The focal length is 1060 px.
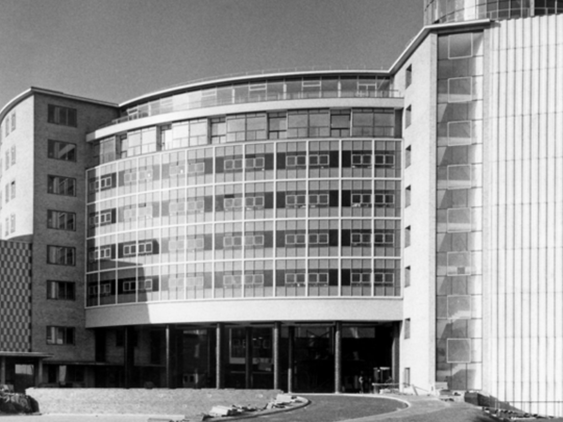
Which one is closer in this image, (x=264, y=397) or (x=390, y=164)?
(x=264, y=397)

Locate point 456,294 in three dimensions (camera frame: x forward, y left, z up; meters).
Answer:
(70.29, -11.53, -5.54)

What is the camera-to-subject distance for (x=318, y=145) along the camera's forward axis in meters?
79.9

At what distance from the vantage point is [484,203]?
70.3m

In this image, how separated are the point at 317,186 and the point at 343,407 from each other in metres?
32.8

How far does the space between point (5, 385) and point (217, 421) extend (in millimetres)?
41841

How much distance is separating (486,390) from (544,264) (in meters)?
8.92

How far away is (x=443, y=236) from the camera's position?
7115 centimetres

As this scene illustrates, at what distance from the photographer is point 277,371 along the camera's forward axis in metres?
79.9

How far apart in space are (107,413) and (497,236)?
27.6 meters

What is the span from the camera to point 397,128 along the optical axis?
7993 centimetres

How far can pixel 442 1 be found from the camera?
249ft

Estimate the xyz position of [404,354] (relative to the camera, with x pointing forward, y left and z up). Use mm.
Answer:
(76429, -8813, -10362)

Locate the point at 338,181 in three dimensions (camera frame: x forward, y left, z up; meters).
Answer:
(79.22, -4.27, 2.17)

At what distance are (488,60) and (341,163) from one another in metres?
14.0

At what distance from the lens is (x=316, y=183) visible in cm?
7956

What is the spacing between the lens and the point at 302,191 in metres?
80.0

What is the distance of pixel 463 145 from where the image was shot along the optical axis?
71.4m

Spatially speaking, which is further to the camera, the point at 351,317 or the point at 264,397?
the point at 351,317

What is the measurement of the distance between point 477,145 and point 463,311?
36.4ft
